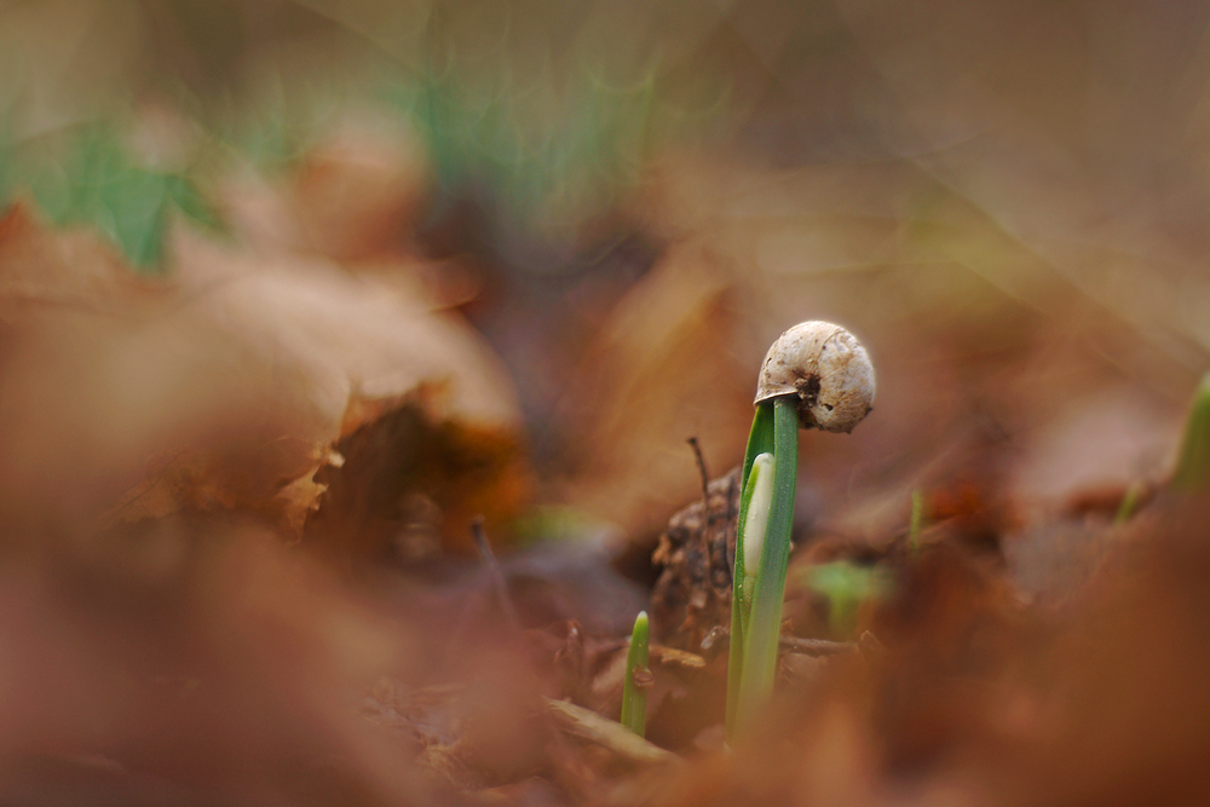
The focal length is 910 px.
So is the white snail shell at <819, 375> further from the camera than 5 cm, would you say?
Yes
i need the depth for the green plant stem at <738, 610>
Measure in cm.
Around 12.4 cm
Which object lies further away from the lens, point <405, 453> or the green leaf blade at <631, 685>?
Point <405, 453>
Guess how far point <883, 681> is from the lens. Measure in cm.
Around 8.4 cm
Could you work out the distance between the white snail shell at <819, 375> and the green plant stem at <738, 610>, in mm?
Around 34 mm
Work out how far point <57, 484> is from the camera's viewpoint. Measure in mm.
Around 112 mm
